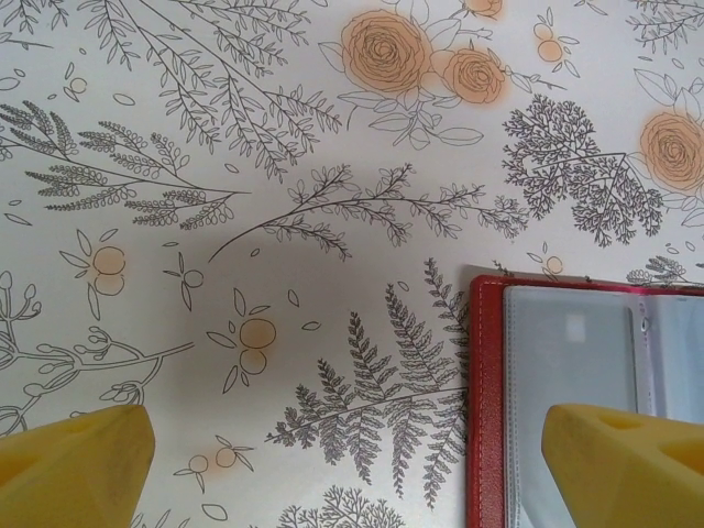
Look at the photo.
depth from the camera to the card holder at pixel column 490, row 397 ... 162mm
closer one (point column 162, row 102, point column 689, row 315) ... point column 162, row 102
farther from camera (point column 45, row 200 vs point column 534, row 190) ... point column 534, row 190
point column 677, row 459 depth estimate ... 67mm
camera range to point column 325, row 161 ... 171mm
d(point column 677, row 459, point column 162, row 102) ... 182mm
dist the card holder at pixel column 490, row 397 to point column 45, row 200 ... 177mm
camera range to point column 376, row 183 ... 173mm
